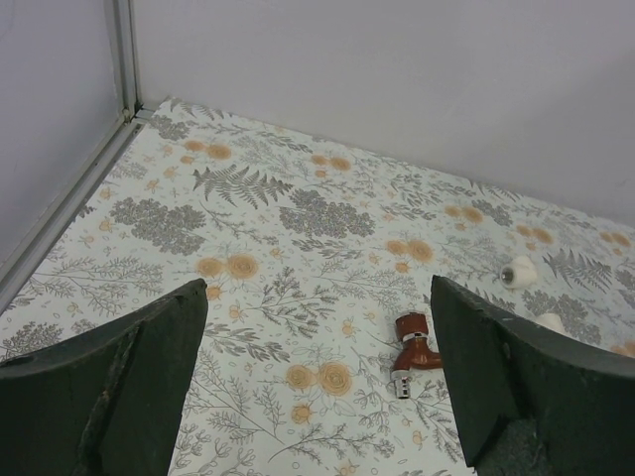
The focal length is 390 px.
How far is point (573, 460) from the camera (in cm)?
6.7
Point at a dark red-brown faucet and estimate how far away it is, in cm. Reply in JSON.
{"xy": [415, 356], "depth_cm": 45.6}
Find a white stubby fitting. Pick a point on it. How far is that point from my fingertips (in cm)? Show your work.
Where the fingertips would meet: at (318, 290), depth: about 14.9 cm
White stubby fitting: at (517, 275), depth: about 58.6 cm
Forward = object depth - fingertip depth = 58.6 - 14.9 = 43.7 cm
Right of the fingertips: about 29.6 cm
Down from the fingertips: about 3.5 cm
Distance = sqrt(forward^2 + right^2 + down^2) = sqrt(43.7^2 + 29.6^2 + 3.5^2) = 52.9 cm
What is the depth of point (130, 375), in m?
0.089
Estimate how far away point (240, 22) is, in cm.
61.2
